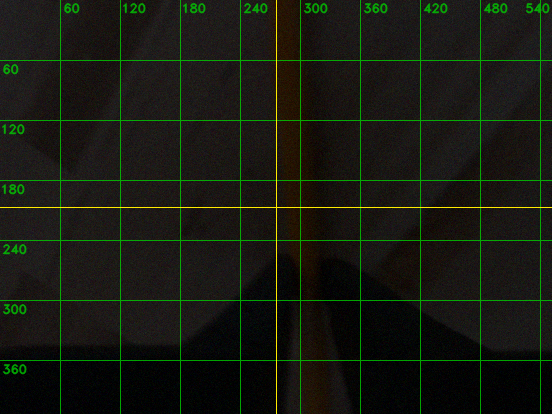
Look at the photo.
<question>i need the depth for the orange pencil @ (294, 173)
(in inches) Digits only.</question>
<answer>3</answer>
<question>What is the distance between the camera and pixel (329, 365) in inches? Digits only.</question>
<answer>3</answer>
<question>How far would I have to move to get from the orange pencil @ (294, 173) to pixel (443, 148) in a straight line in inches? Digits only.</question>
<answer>1</answer>
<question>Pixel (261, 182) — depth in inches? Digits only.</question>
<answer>3</answer>
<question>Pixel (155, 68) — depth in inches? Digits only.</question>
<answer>3</answer>
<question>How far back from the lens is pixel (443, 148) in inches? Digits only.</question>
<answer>3</answer>
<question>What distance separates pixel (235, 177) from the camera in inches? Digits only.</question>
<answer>3</answer>
